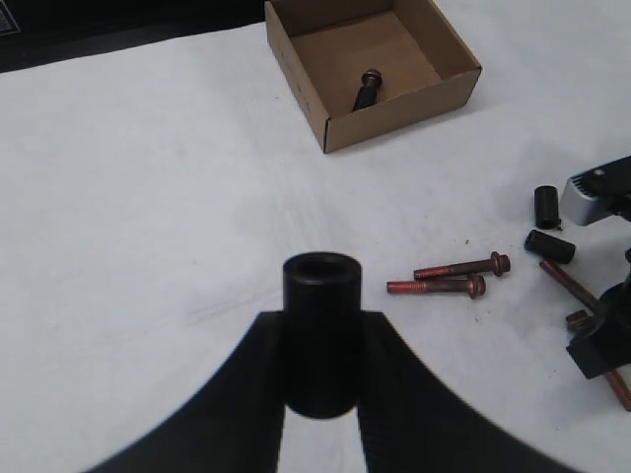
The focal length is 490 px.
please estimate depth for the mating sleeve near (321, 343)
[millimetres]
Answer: 105 millimetres.
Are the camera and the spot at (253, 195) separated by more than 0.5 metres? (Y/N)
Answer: N.
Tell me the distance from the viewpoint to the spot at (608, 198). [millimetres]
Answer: 270 millimetres.
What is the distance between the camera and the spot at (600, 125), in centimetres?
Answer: 44.9 centimetres.
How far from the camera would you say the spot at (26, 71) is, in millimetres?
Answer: 463 millimetres.
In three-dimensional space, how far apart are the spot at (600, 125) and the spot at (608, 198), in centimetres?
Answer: 21.8 centimetres.
